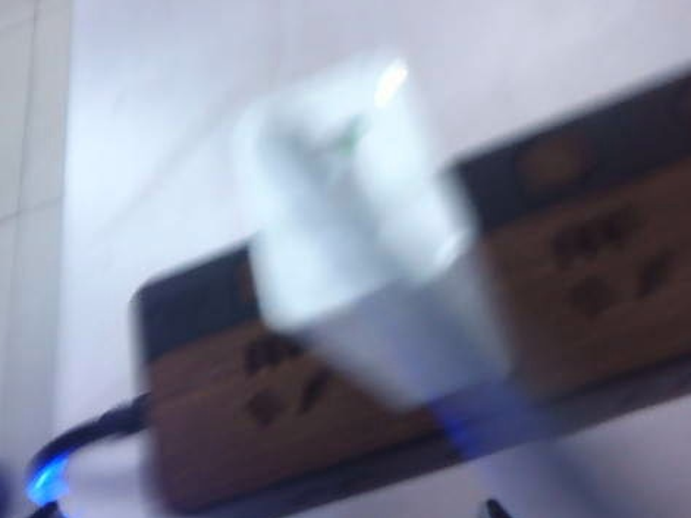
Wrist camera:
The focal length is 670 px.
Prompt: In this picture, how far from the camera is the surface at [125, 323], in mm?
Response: Roughly 239 millimetres.

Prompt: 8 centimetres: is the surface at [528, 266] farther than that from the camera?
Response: Yep.

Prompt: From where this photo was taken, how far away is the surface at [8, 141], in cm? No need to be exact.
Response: Roughly 157 centimetres.

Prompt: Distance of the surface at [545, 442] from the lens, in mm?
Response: Roughly 175 millimetres.

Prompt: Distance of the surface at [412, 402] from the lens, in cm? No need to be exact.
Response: Roughly 16 centimetres.

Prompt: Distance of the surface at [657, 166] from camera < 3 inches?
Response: Nope.

